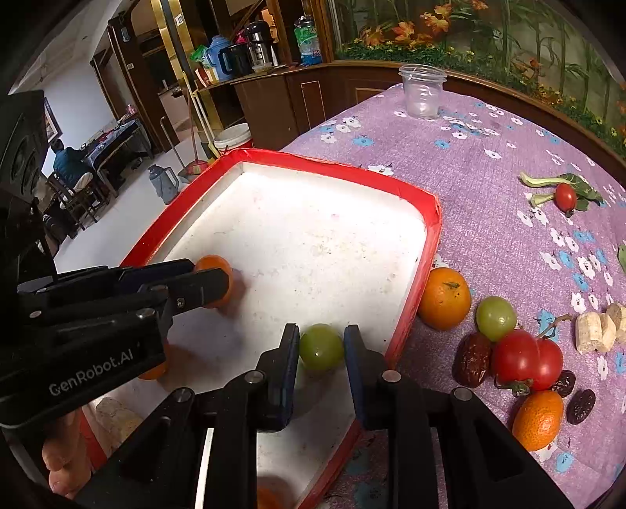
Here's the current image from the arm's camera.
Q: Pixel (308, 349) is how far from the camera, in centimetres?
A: Maybe 11.2 centimetres.
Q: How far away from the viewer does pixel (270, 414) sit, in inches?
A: I'd estimate 2.5 inches.
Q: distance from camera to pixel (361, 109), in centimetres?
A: About 32.3 centimetres.
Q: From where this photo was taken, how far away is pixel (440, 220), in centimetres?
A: I'd estimate 14.3 centimetres.
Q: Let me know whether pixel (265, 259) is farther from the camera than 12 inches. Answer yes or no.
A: No
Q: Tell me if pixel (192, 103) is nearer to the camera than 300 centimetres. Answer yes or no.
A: Yes
